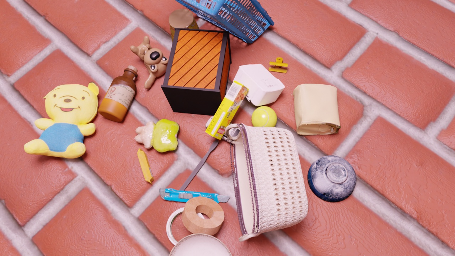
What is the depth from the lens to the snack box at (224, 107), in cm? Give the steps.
Edges: (241, 84), (211, 136)
Actual size across the line of sight: about 14.9 cm
Size in the image = sqrt((241 - 211)^2 + (136 - 84)^2) = 60 px
Focal length: about 330 px
Depth = focal length * actual size / size in the image = 330 * 14.9 / 60 = 82.0 cm
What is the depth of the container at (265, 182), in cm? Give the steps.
Edges: (240, 123), (257, 236)
Actual size across the line of sight: about 25.2 cm
Size in the image = sqrt((257 - 240)^2 + (236 - 123)^2) = 114 px
Depth = focal length * actual size / size in the image = 330 * 25.2 / 114 = 72.9 cm
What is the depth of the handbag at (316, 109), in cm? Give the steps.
Edges: (316, 83), (316, 135)
Actual size across the line of sight: about 13.0 cm
Size in the image = 135 - 83 = 52 px
Depth = focal length * actual size / size in the image = 330 * 13.0 / 52 = 82.5 cm
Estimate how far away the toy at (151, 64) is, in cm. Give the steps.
Edges: (130, 46), (154, 81)
Actual size across the line of sight: about 11.9 cm
Size in the image = sqrt((154 - 130)^2 + (81 - 46)^2) = 42 px
Depth = focal length * actual size / size in the image = 330 * 11.9 / 42 = 93.5 cm
